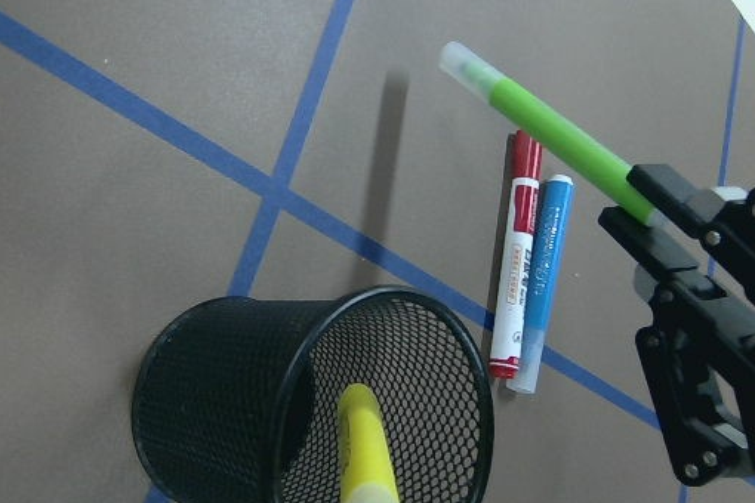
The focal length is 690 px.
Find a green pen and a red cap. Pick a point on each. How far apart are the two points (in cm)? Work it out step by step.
Green pen: pixel (567, 141), depth ~ 29.5 cm
Red cap: pixel (524, 156), depth ~ 40.2 cm
Gap across the image ~ 1.2 cm
Depth gap = 40.2 - 29.5 = 10.7 cm
Straight-line distance = sqrt(gap across the image**2 + depth gap**2) = sqrt(1.2**2 + 10.7**2) = 10.8 cm
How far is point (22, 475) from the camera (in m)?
0.23
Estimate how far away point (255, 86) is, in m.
0.30
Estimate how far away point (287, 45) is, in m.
0.31
